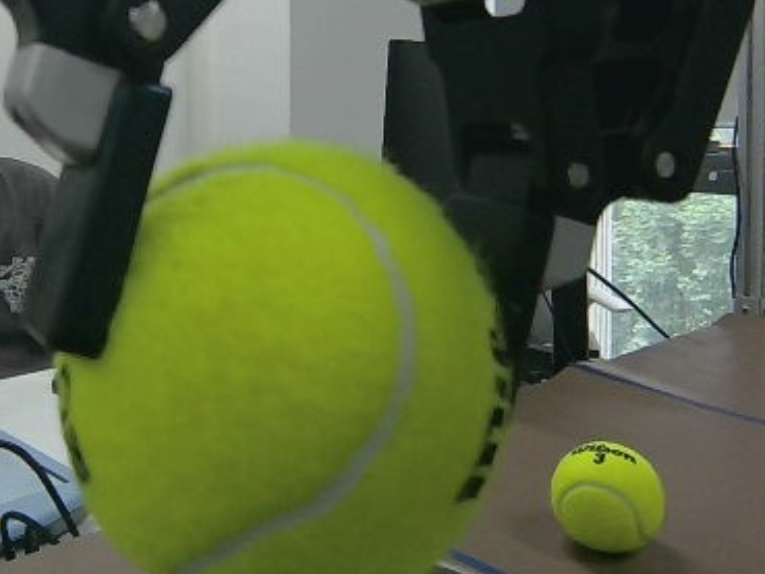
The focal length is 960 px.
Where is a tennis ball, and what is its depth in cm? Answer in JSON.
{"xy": [285, 419], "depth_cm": 13.4}
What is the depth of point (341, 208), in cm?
14.9
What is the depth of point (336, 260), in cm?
14.2
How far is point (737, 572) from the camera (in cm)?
58.5
